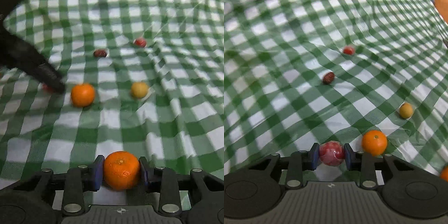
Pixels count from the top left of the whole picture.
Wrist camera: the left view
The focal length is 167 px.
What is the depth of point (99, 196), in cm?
14.7
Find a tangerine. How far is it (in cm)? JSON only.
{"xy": [121, 170], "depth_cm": 12.4}
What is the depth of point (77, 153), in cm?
18.3
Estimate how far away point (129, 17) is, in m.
0.433
